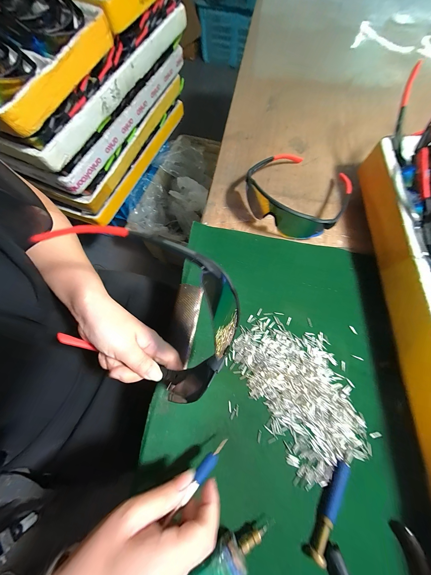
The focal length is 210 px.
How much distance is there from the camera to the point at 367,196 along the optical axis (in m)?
0.339

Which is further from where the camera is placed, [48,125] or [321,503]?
[48,125]

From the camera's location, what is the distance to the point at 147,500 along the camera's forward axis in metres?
0.168

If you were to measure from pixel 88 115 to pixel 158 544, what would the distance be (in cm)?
76.7

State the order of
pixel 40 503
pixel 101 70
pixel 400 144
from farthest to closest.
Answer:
1. pixel 40 503
2. pixel 101 70
3. pixel 400 144

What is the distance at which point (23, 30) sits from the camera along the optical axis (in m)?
0.416

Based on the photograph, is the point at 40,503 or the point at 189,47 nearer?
the point at 40,503

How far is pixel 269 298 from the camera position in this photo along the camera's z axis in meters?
0.295

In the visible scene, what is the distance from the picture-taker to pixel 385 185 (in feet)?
0.999

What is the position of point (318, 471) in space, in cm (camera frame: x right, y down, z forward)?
(11.3, 20.0, 22.6)

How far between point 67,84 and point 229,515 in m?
0.812

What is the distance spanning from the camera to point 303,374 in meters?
0.259

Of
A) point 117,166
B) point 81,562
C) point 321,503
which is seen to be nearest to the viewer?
point 81,562

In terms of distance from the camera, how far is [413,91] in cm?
47.8

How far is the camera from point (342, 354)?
0.881ft

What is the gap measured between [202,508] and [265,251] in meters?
0.293

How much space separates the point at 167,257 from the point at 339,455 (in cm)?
100.2

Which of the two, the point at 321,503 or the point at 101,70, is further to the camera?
the point at 101,70

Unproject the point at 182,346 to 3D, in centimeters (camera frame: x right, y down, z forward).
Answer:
(-4.3, 7.7, 27.0)

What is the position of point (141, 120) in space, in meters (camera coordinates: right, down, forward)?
(-0.252, -0.570, 0.709)

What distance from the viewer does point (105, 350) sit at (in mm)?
208

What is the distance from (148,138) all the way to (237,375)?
90.8 centimetres

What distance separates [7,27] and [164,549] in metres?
0.847
